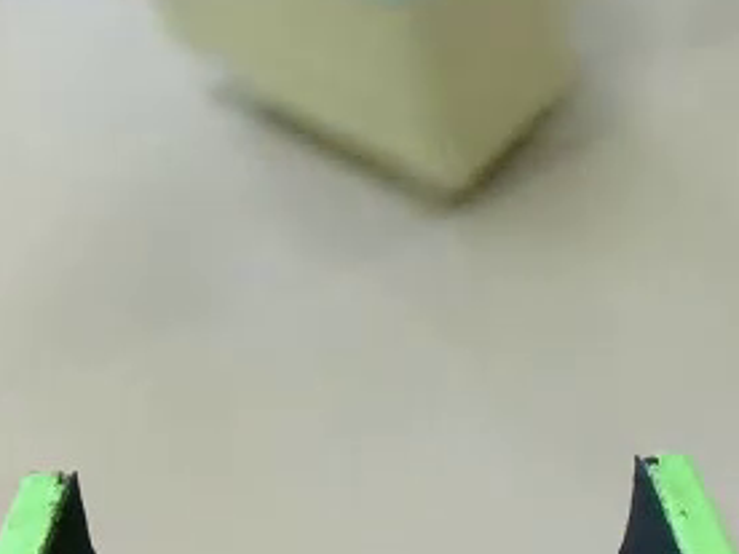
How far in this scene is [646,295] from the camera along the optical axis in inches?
12.81

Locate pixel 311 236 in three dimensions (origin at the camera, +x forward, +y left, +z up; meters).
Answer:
(0.389, 0.023, 0.016)

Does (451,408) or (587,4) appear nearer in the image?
(451,408)

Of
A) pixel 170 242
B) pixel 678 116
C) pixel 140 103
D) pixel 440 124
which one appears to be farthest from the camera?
pixel 140 103

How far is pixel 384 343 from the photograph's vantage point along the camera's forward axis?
0.344 m

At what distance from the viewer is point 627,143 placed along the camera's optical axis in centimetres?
37.3

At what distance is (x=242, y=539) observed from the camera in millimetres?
309

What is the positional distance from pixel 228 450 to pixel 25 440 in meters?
0.090

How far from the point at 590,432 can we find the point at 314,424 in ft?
0.308

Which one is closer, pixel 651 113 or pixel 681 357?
pixel 681 357

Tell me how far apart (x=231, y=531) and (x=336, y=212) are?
141 millimetres

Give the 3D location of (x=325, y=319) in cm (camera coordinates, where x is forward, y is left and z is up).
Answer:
(36.0, 1.6, -1.6)

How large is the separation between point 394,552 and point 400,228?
13.5 cm

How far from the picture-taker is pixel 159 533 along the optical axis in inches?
12.54

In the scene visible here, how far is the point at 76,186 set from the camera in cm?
46.1

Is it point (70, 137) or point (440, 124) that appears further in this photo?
point (70, 137)

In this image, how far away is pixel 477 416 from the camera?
314mm

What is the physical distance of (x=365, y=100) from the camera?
35.4 cm

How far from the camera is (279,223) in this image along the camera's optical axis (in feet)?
1.317

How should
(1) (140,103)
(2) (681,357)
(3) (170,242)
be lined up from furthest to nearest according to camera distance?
1. (1) (140,103)
2. (3) (170,242)
3. (2) (681,357)

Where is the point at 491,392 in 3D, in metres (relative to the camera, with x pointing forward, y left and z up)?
(0.318, -0.040, -0.038)

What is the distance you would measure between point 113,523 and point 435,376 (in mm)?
123

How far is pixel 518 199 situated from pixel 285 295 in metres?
0.097
